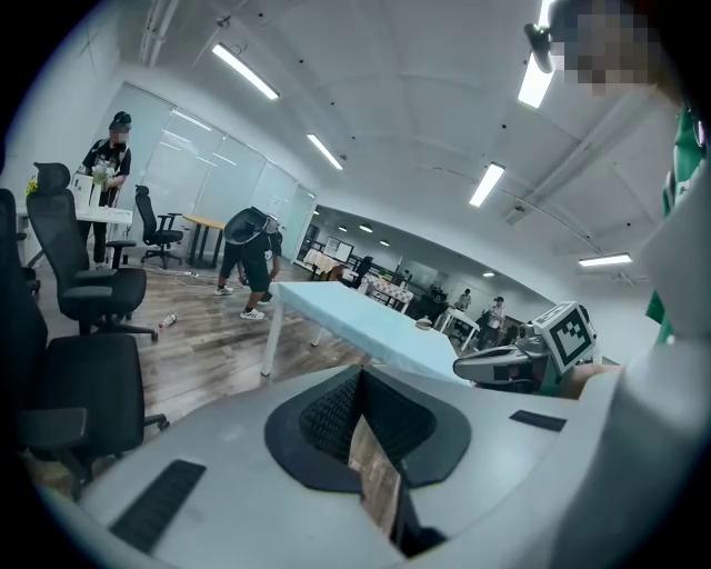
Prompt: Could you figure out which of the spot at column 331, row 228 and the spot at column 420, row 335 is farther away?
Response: the spot at column 331, row 228

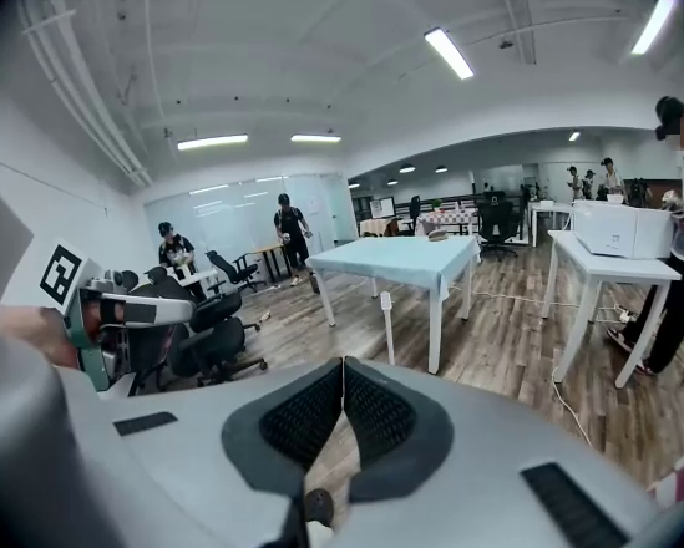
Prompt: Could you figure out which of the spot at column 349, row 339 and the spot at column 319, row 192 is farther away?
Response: the spot at column 319, row 192

